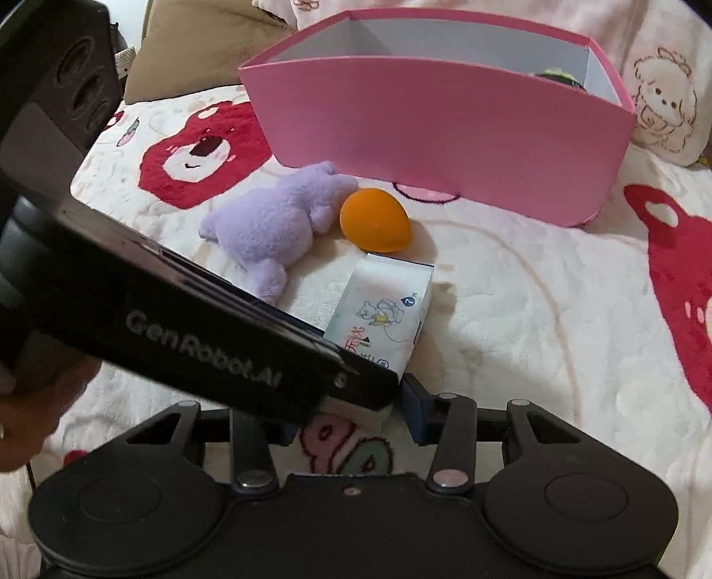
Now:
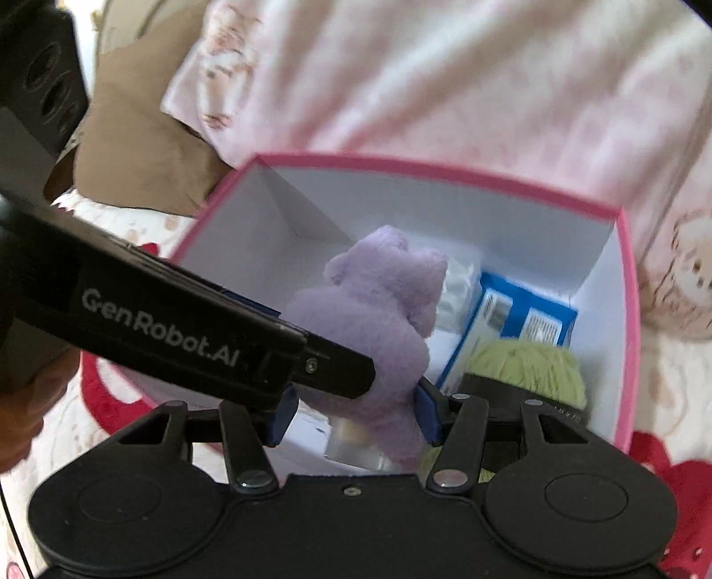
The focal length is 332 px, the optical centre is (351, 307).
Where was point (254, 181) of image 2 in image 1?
[341, 29]
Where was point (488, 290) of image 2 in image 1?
hidden
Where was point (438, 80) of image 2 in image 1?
out of view
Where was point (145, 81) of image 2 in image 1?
out of view
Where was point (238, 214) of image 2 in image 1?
[335, 43]
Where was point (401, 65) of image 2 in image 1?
out of view
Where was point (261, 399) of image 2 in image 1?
on the gripper
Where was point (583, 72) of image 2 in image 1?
out of view
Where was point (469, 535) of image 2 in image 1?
on the gripper
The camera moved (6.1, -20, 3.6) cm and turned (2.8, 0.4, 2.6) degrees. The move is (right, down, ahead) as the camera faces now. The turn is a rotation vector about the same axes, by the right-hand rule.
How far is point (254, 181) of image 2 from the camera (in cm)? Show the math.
In image 1: (341, 29)
Lens distortion: too large to triangulate
Depth: about 26.3 cm
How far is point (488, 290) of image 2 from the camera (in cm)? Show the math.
In image 1: hidden, so can't triangulate
Depth: about 22.6 cm
